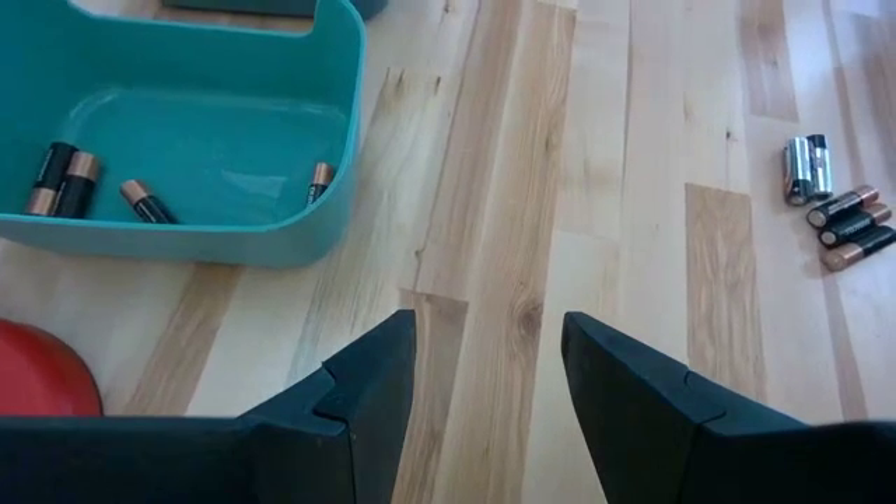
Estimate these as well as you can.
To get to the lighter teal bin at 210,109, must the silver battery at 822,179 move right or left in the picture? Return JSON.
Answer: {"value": "left"}
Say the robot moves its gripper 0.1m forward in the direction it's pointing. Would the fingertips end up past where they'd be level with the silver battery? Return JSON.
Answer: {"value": false}
